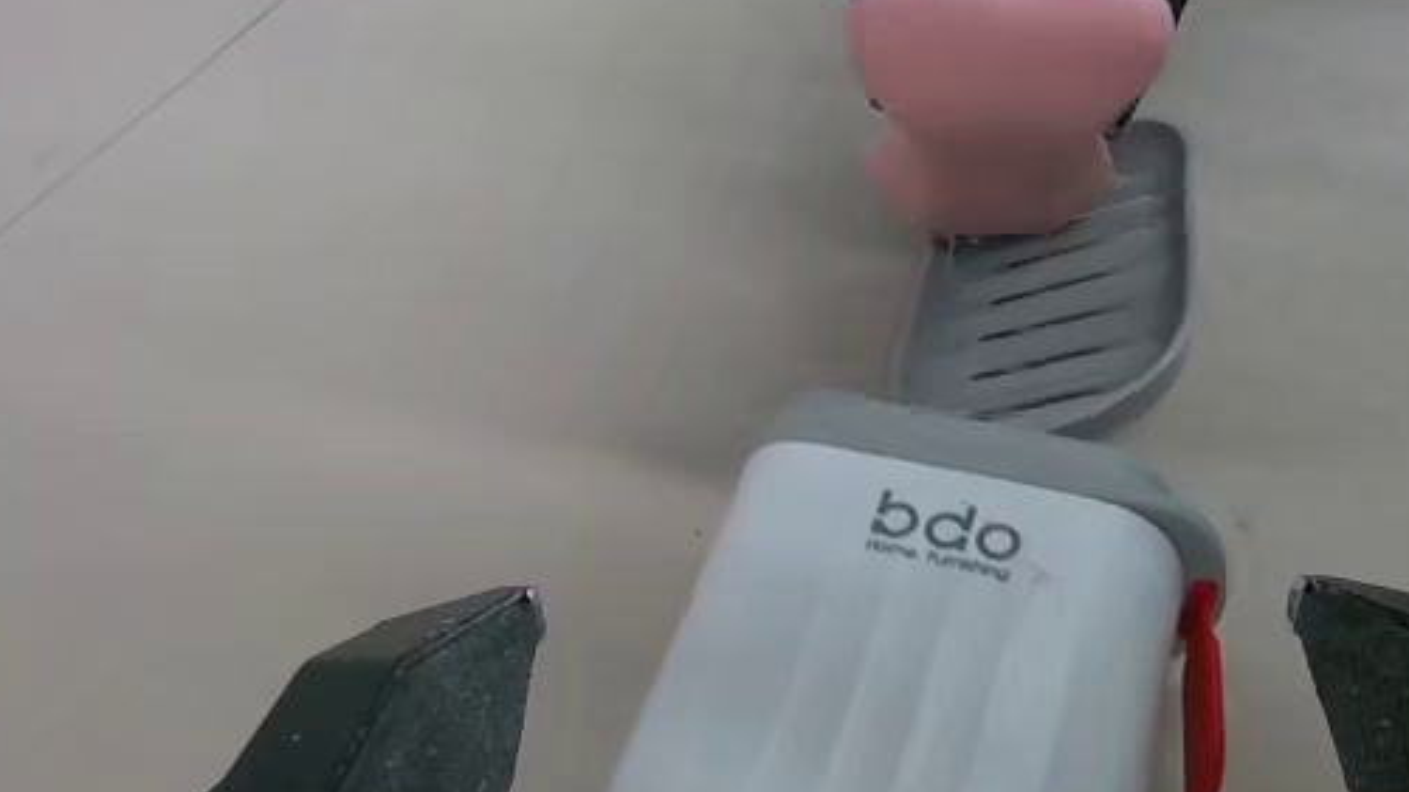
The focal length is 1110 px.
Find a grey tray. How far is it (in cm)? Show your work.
Location: (1044, 331)
Edge pixels: (932, 269), (1188, 280)
Size in pixels = √((1188 − 932)² + (280 − 269)²) = 256 px
Physical size ≈ 5.0 cm
Depth = focal length × physical size / size in pixels = 1110 × 5.0 / 256 = 21.7 cm
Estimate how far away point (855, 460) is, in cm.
14.7
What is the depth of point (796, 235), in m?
0.237
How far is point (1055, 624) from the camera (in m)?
0.131
